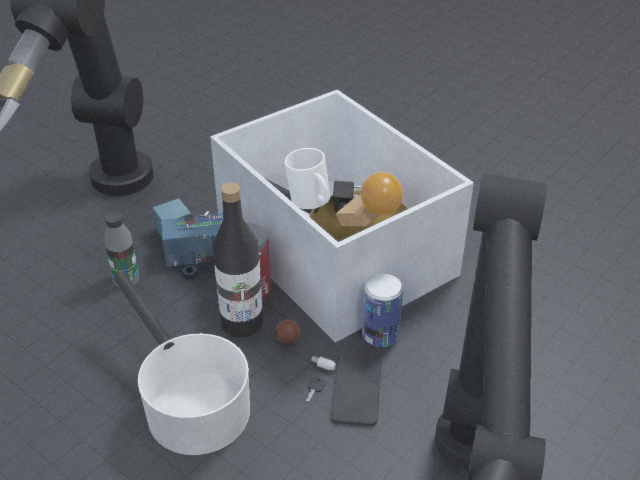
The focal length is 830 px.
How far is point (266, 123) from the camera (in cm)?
163.1
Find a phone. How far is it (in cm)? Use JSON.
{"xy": [357, 388], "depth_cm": 137.9}
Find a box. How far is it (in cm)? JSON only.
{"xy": [190, 239], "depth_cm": 158.9}
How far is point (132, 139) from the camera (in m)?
1.774
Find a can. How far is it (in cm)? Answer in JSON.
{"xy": [382, 310], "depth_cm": 139.7}
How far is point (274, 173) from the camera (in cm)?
171.8
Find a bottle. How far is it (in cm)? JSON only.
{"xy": [237, 269], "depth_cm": 137.5}
